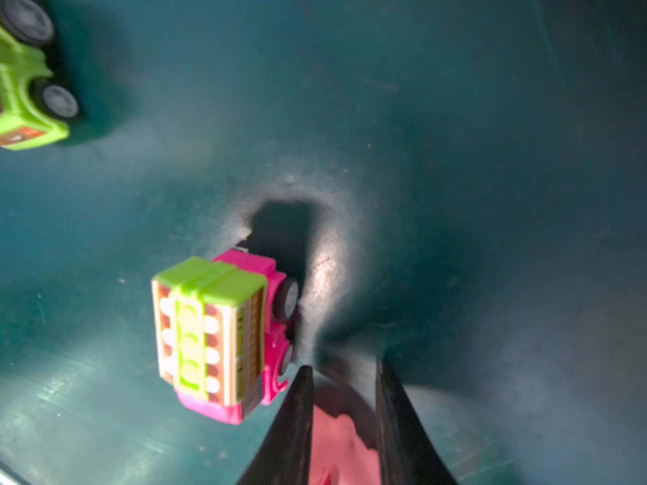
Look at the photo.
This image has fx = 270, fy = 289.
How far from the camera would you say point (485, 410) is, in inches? 3.5in.
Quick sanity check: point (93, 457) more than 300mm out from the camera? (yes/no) No.
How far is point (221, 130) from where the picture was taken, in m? 0.084m.
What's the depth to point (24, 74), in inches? 3.3in.
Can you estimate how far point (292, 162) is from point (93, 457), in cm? 20.6cm.
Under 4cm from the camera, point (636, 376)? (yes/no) No.
